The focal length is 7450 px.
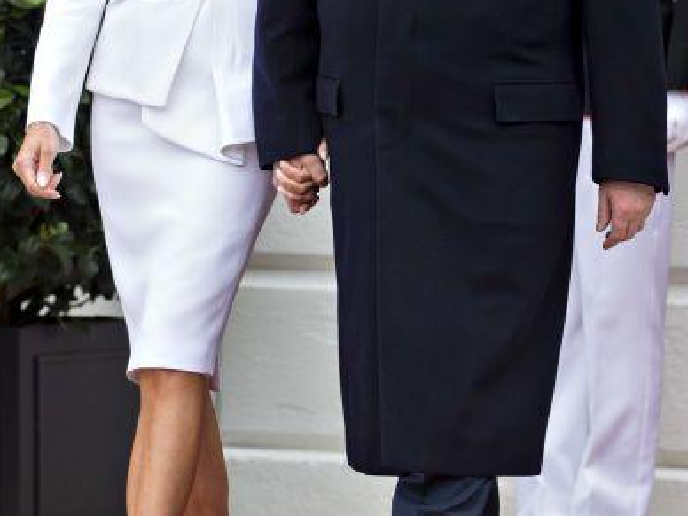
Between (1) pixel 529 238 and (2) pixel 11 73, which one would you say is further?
(2) pixel 11 73

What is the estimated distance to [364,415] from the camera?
12.0 m

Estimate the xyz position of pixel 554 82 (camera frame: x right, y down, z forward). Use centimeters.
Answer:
(34, -28, 1188)

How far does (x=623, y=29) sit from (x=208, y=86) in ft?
3.35

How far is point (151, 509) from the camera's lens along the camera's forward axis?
40.3 feet

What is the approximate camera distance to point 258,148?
1235 cm

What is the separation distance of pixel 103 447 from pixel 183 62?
373 cm

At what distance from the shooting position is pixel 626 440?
1600 centimetres

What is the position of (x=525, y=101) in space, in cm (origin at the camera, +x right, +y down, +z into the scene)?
(29, -25, 1182)

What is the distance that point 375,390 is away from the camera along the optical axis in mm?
11982

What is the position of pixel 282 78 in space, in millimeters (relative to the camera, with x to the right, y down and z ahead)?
(-100, -292, 12122)

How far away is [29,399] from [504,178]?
13.7 feet

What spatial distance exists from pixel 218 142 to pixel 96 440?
12.3 feet

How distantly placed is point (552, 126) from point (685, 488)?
4.76 meters

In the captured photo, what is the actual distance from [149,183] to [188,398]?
1.38 ft

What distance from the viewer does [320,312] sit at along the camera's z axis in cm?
1718

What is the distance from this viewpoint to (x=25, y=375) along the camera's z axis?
1589 cm

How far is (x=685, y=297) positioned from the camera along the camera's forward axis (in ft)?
54.4

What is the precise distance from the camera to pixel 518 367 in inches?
469
